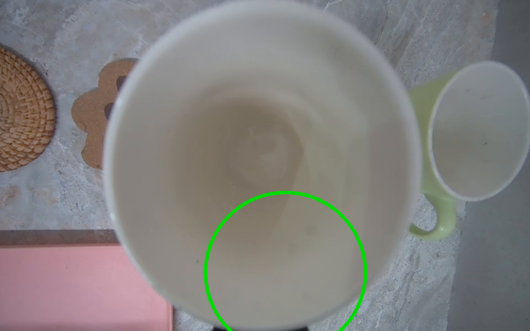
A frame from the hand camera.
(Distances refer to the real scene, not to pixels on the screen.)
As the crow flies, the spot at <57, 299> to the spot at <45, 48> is 9 inches.
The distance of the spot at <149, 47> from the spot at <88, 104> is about 3 inches.
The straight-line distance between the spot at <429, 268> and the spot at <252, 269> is 13 inches.
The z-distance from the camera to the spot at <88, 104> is 7 inches.
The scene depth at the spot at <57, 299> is 8 inches.
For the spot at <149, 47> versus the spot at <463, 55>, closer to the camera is the spot at <149, 47>.
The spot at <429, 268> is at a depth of 11 inches.
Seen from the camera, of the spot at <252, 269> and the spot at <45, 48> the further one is the spot at <45, 48>.
